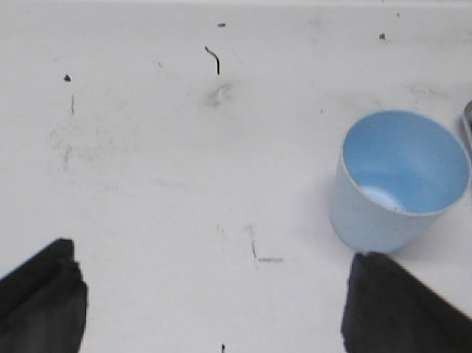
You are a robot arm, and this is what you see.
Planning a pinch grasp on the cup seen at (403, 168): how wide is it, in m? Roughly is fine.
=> 0.09 m
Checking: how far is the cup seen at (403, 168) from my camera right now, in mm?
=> 367 mm
